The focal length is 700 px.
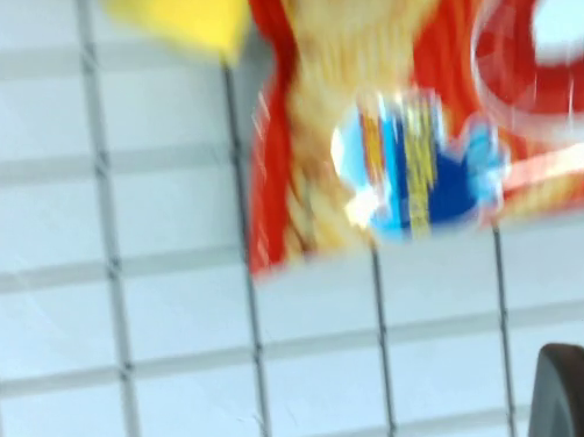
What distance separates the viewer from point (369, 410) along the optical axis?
0.897 feet

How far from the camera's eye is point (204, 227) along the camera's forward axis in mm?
261

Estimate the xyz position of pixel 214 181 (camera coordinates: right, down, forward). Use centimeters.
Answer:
(-2.9, -1.4, 26.1)

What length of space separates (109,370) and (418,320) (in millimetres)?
118

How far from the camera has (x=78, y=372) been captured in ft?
0.858

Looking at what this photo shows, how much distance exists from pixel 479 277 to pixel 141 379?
135mm

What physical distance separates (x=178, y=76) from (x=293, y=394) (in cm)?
12.7

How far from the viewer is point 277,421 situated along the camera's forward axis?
27.0 centimetres

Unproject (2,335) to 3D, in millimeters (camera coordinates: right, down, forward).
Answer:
(-103, 42, 256)

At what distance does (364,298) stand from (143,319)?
8.3 cm

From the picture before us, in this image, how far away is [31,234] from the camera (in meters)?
0.256

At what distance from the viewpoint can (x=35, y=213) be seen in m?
0.255

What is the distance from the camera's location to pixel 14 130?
0.832 feet

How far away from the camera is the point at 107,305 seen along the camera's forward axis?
0.851ft
